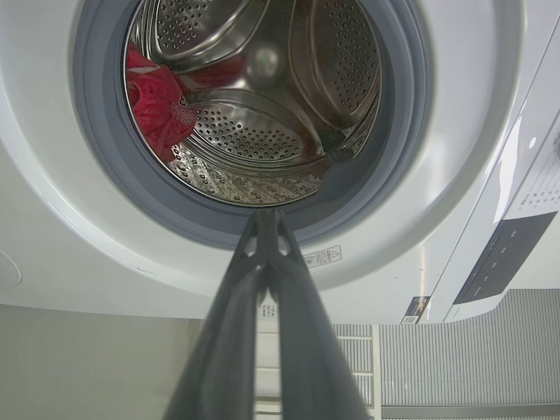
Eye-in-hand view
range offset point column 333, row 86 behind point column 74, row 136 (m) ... 0.323
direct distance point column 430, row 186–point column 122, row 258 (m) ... 0.391
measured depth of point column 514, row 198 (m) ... 0.317
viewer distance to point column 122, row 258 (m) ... 0.375
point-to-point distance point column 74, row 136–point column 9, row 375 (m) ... 0.550
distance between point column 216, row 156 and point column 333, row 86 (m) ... 0.322
